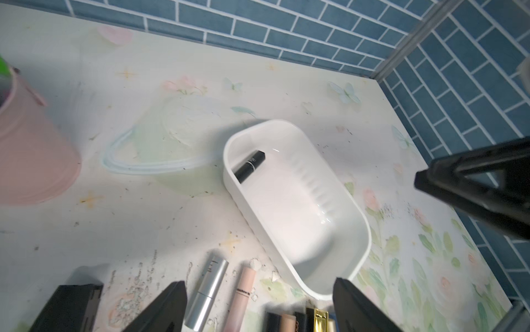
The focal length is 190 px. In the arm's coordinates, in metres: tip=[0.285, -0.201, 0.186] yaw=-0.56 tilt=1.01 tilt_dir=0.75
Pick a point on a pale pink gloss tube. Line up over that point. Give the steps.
Pale pink gloss tube: at (234, 319)
Going straight down, the gripper lands at: (209, 283)
Gap right in the picture ≈ 0.038 m
Gap up in the picture ≈ -0.039 m
Picture right, in the arm's axes = (cos(yaw), sin(yaw)) = (cos(-0.56), sin(-0.56)) = (0.847, -0.531)
Picture up, in the arm's axes = (-sin(yaw), cos(yaw)) = (0.531, 0.847)
Move = gap right · picture right + gap up · picture up = 0.038 · (0.847, -0.531) + (-0.039) · (0.531, 0.847) = (0.011, -0.053) m
Target = tip + move = (0.285, -0.201) + (0.011, -0.053) = (0.296, -0.254) m
Distance to move = √(0.011² + (-0.053)²) = 0.054 m
Lined up before the move (within 0.02 m)? 0.054 ≥ 0.02, so no
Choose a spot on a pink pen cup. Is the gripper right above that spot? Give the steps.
Pink pen cup: at (39, 158)
Going straight down, the gripper lands at: (209, 283)
Gap right in the picture ≈ -0.185 m
Gap up in the picture ≈ 0.103 m
Picture right, in the arm's axes = (cos(yaw), sin(yaw)) = (cos(-0.56), sin(-0.56)) = (0.847, -0.531)
Picture up, in the arm's axes = (-sin(yaw), cos(yaw)) = (0.531, 0.847)
Move = gap right · picture right + gap up · picture up = -0.185 · (0.847, -0.531) + 0.103 · (0.531, 0.847) = (-0.102, 0.185) m
Target = tip + move = (0.285, -0.201) + (-0.102, 0.185) = (0.183, -0.016) m
Distance to move = √((-0.102)² + 0.185²) = 0.211 m
Lined up (within 0.02 m)? 0.211 ≥ 0.02, so no
